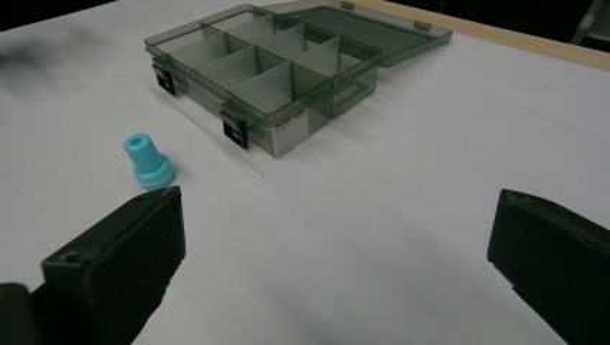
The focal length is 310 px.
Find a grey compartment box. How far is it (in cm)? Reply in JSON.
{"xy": [276, 63], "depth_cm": 27.7}
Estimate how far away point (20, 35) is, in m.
0.464
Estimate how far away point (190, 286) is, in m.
0.174
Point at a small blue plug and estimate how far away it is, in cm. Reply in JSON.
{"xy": [153, 168], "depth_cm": 21.7}
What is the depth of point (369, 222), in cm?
19.5
